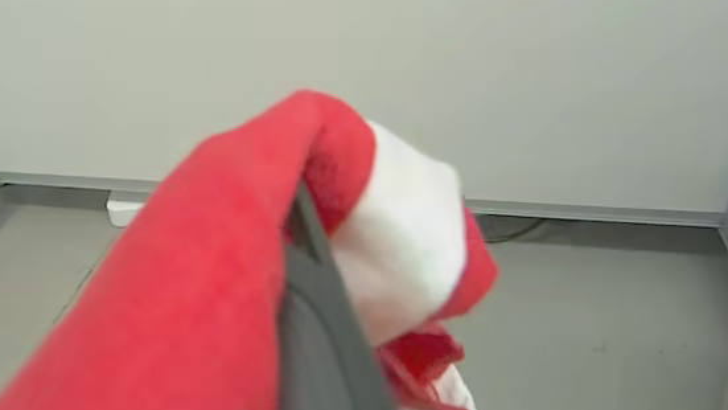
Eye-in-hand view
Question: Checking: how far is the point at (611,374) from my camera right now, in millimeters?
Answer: 697 mm

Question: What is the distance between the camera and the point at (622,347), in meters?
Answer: 0.722 m

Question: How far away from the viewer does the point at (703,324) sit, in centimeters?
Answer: 73.6 cm

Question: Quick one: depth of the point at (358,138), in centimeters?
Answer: 10.0 cm

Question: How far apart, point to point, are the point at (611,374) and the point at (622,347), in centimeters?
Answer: 4.0 cm

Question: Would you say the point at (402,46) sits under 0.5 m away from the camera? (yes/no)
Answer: no

